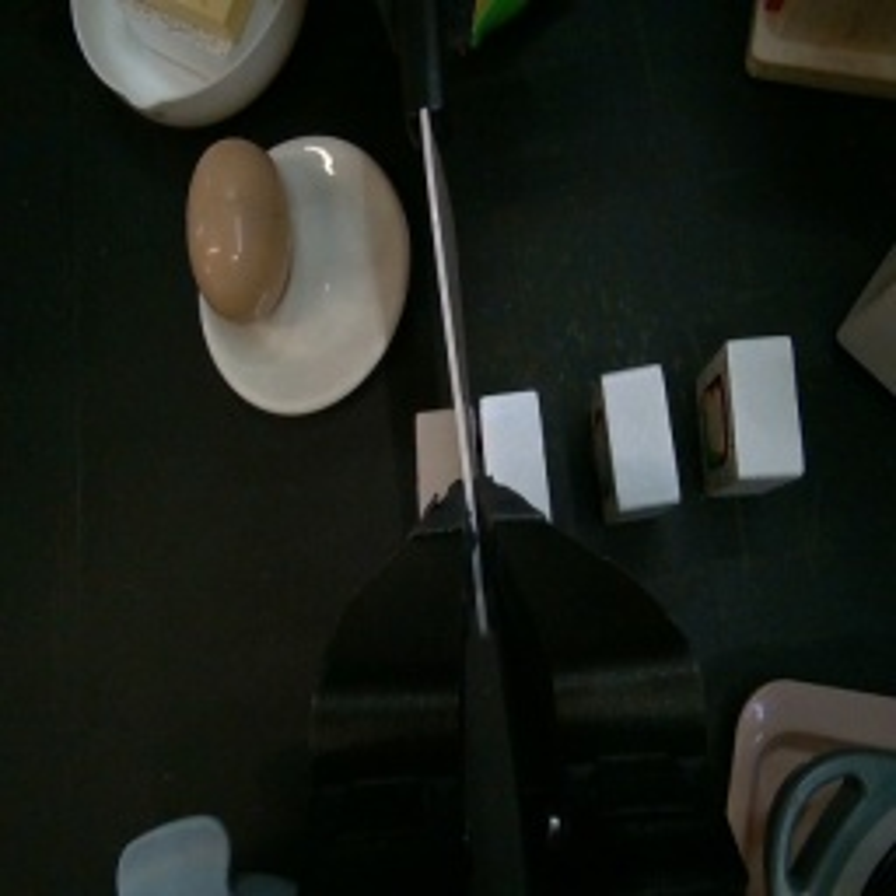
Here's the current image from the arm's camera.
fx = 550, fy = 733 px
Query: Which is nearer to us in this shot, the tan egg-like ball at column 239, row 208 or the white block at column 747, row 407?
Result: The white block.
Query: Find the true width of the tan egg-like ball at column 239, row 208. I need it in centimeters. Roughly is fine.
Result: 4 cm.
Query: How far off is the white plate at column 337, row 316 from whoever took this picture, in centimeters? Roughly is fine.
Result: 27 cm.
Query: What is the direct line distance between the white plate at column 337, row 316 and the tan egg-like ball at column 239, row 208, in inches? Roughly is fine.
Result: 2 in.
